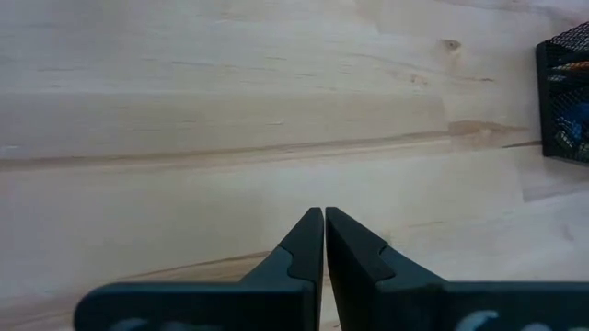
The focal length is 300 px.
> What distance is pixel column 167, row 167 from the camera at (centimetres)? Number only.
15
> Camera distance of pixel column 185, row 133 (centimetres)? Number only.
16
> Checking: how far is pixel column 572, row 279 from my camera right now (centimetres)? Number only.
24
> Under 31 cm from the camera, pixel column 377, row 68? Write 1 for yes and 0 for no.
1
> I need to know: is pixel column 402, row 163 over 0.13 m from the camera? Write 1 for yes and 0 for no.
1
